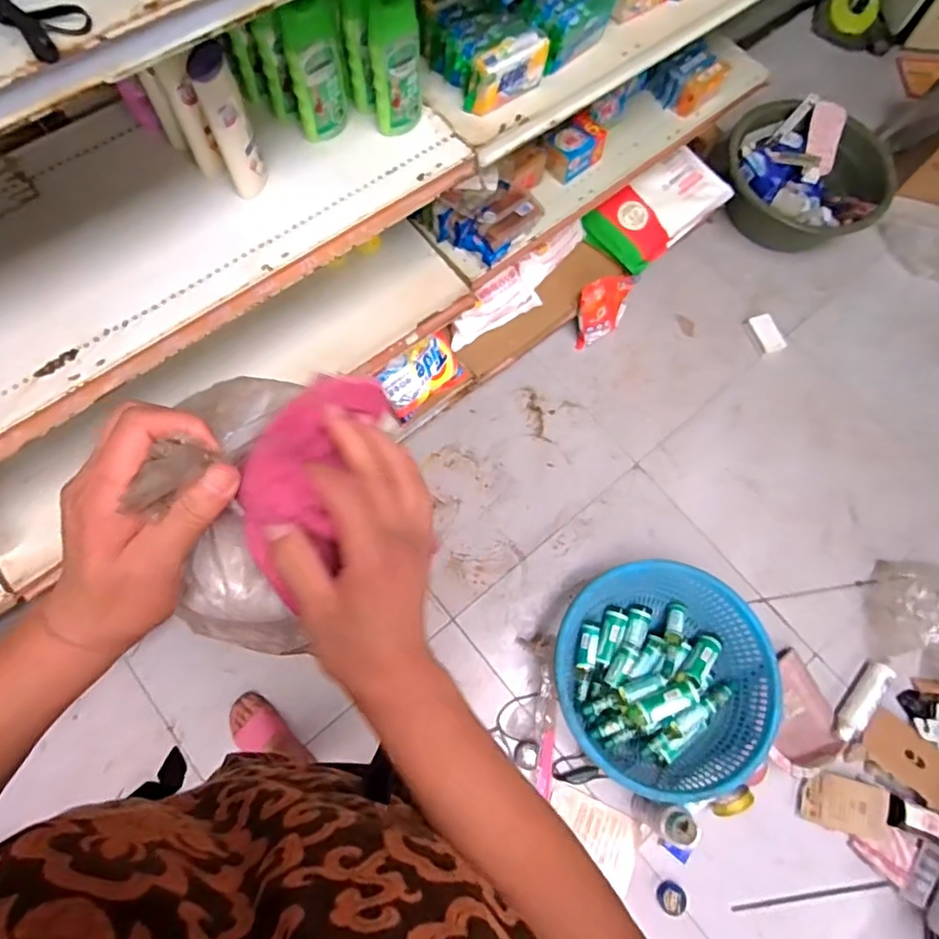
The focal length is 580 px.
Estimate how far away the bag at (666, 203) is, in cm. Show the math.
Edge pixels: (603, 253), (708, 167)
Actual size ≈ 35.2 cm
Apparent size = √((708 - 603)² + (253 - 167)²) = 136 px
Distance = focal length × actual size / apparent size = 580 × 35.2 / 136 = 150.1 cm
